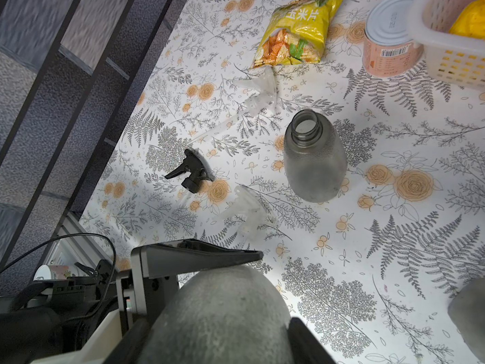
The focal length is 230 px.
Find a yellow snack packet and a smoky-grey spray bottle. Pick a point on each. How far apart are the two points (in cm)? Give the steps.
Yellow snack packet: at (293, 38), depth ≈ 38.2 cm
Smoky-grey spray bottle: at (314, 151), depth ≈ 23.8 cm
Offset across the image ≈ 20.5 cm
Depth offset = 38.2 − 23.8 = 14.4 cm
Straight-line distance = √(offset across the image² + depth offset²) = √(20.5² + 14.4²) = 25.1 cm
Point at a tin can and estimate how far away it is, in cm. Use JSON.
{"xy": [392, 53], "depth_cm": 30.4}
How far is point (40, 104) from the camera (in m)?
0.508
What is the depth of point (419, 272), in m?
0.279
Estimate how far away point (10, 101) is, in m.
0.469
